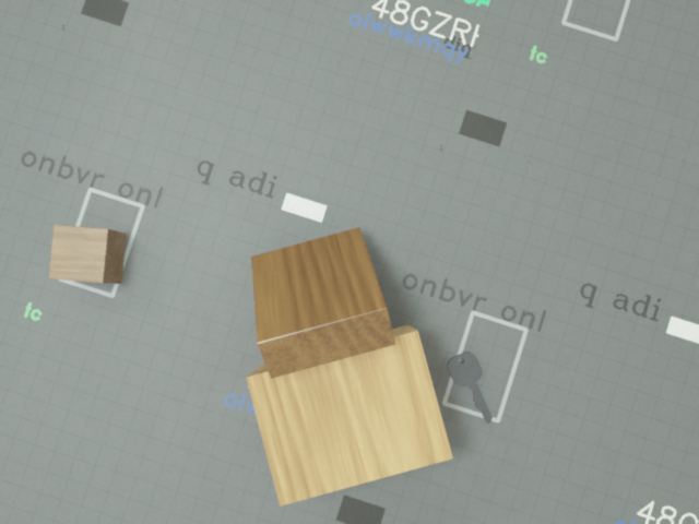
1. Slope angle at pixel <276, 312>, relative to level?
52°
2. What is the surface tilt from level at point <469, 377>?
1°
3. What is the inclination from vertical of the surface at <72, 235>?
90°
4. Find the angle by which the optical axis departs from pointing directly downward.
2°
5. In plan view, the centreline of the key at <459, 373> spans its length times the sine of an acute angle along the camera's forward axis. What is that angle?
66°
